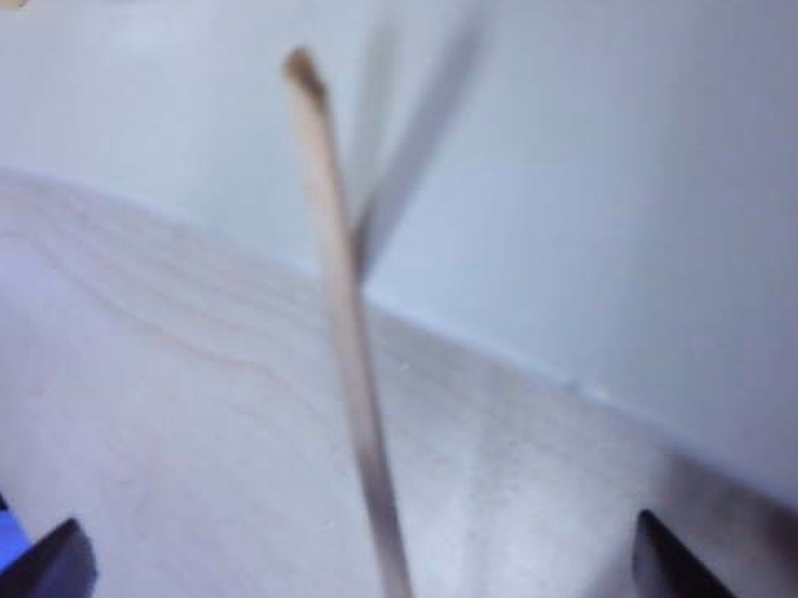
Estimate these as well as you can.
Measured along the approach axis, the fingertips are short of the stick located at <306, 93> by 31 mm.
